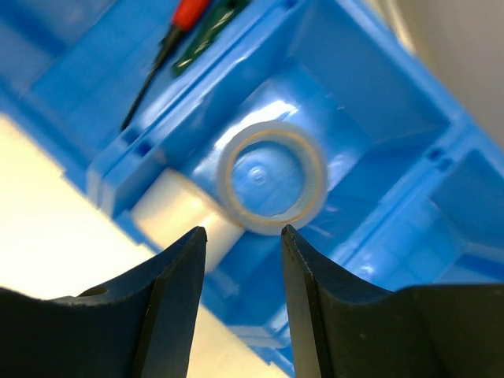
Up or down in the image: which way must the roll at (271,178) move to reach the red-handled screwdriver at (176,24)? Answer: up
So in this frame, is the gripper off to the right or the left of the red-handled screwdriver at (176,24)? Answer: right
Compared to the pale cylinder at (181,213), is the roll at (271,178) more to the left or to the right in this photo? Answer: right
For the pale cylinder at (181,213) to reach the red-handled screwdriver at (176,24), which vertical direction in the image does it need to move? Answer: up
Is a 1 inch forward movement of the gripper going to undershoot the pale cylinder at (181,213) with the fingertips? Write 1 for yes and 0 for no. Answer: 1
